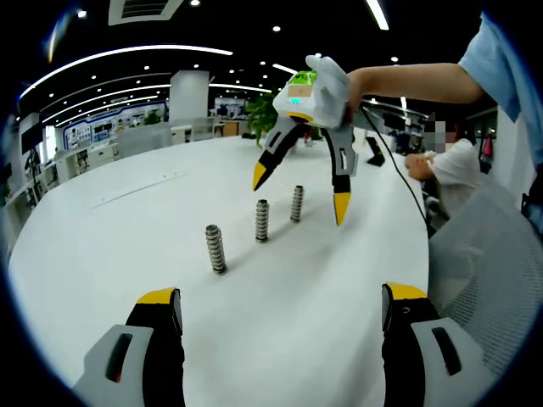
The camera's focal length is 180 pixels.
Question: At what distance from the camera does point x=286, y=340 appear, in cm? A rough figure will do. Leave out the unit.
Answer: 12

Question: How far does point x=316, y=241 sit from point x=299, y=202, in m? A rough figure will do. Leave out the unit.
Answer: 0.07

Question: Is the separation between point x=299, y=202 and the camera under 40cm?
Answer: yes

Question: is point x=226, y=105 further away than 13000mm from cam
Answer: no

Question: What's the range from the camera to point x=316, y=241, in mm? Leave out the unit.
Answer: 248

